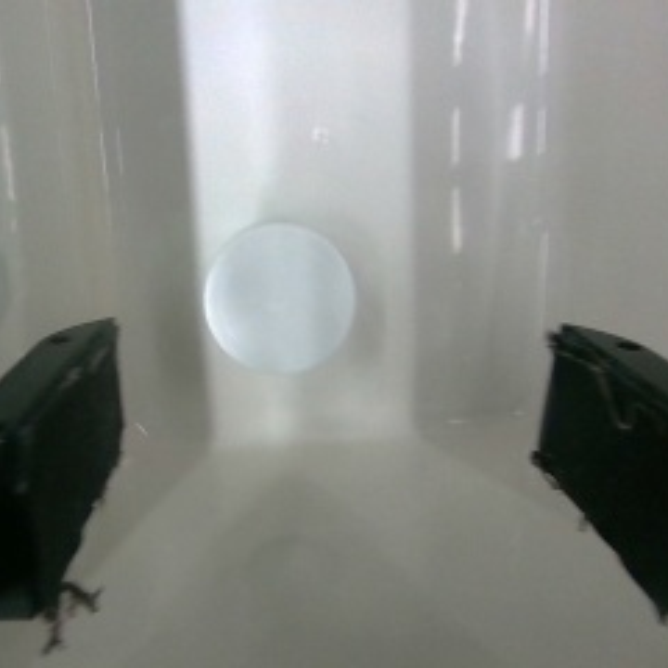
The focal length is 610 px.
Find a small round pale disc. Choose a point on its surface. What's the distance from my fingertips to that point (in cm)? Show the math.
Where the fingertips would meet: at (319, 368), depth: about 11.2 cm
Small round pale disc: at (282, 296), depth: about 21.8 cm
Forward = object depth - fingertip depth = 21.8 - 11.2 = 10.6 cm
Right of the fingertips: about -0.5 cm
Down from the fingertips: about -2.0 cm
Total distance = sqrt(forward^2 + right^2 + down^2) = sqrt(10.6^2 + (-0.5)^2 + (-2.0)^2) = 10.8 cm
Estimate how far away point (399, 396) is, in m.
0.227
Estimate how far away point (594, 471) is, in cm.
9.4
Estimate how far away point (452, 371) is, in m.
0.225
